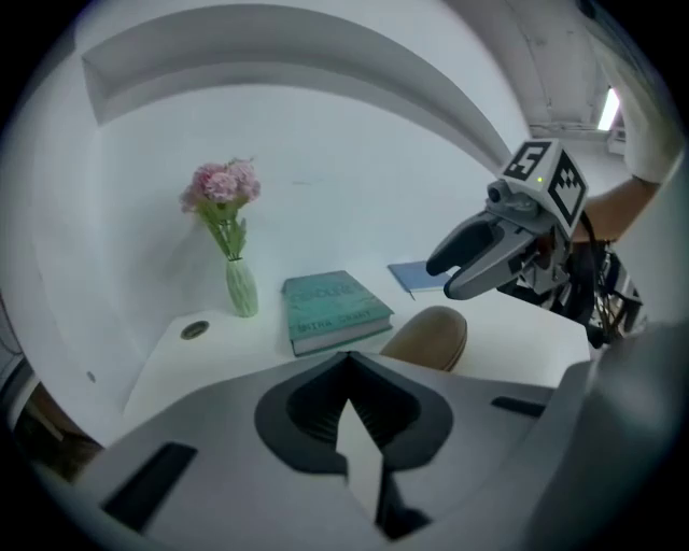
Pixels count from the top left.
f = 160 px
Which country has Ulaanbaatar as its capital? Ulaanbaatar is the capital of Mongolia.
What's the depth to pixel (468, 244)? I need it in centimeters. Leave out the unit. 18.8
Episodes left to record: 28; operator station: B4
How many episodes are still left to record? There are 28 episodes left to record.
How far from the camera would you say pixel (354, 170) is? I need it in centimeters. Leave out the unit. 41.1
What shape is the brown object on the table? It is a rounded, elongated oval shape.
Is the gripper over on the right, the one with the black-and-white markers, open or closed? Open, with its jaws parted
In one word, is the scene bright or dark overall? Bright
